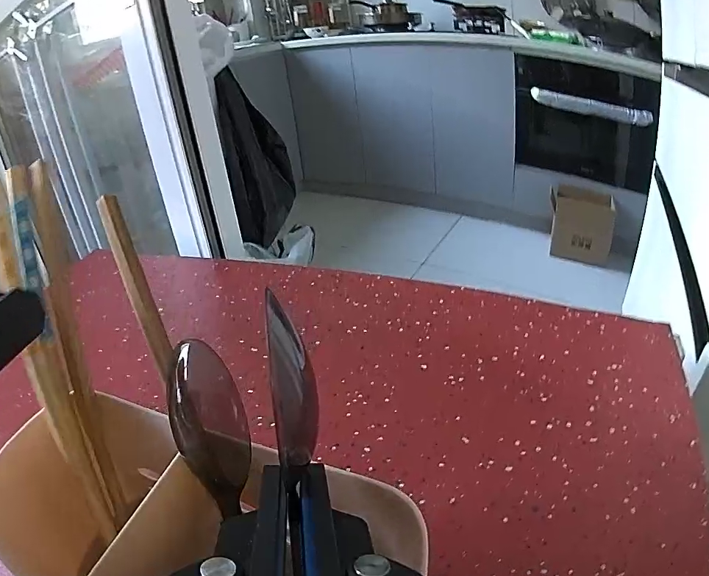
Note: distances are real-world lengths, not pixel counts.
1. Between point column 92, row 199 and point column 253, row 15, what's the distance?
About 177.9 cm
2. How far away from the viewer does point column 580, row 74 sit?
About 137.2 cm
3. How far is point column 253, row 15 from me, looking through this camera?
About 198.1 cm
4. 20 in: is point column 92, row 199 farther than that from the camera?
Yes
